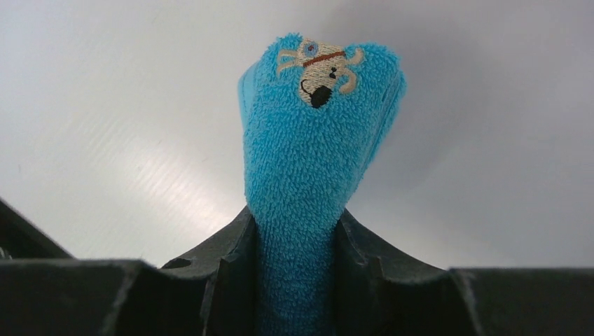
> From this vantage point, how far off is the spot at 139,243 in cm? Format: JSON
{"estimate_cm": 24.0}
> From this vantage point, how far off is the spot at 412,249 in cm? Format: JSON
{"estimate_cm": 22.3}
> From this vantage point, how far off is the spot at 126,248 in cm? Format: JSON
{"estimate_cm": 24.1}
> From this vantage point, how far off is the spot at 569,167 in cm? Format: JSON
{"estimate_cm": 20.8}
